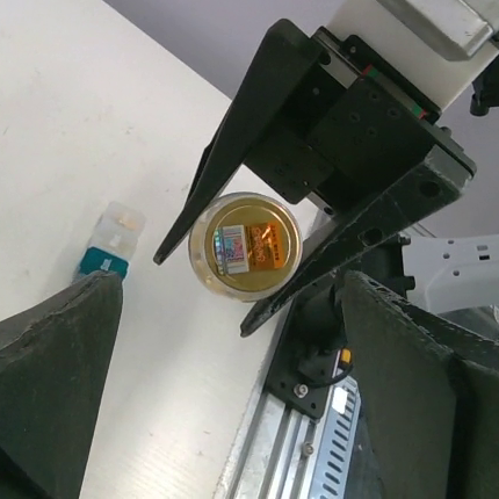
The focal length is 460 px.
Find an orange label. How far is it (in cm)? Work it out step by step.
Position in the image: (264, 237)
Edge pixels: (263, 224), (268, 269)
Size in pixels = sqrt((268 - 263)^2 + (269 - 224)^2) = 45 px
Real size ≈ 1.7 cm
Distance from the camera = focal length * real size / size in pixels = 460 * 1.7 / 45 = 17.4 cm
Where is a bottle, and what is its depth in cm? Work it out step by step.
Position in the image: (110, 248)
Edge pixels: (90, 238), (132, 254)
Size in pixels = sqrt((132 - 90)^2 + (254 - 238)^2) = 45 px
Real size ≈ 4.2 cm
Distance from the camera = focal length * real size / size in pixels = 460 * 4.2 / 45 = 42.9 cm
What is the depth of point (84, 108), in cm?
51.5
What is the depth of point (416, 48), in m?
0.173
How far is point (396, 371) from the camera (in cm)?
9.7
